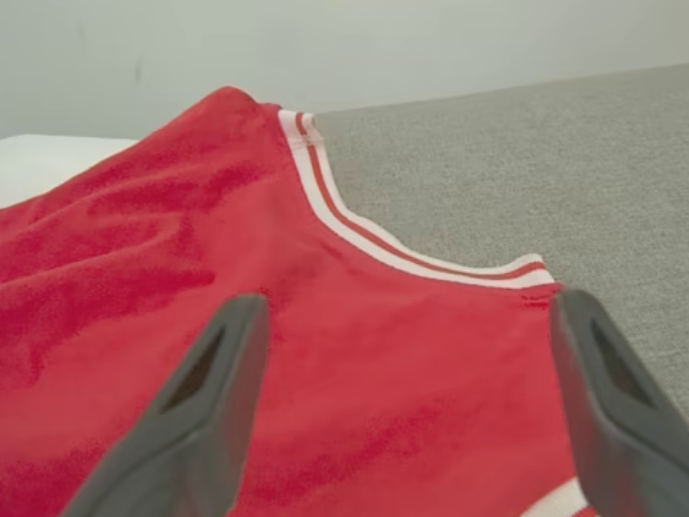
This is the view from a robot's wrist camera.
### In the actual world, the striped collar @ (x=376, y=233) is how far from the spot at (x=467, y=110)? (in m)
0.158

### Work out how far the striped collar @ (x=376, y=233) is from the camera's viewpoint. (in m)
0.287

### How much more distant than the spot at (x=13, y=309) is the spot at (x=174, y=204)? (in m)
0.051

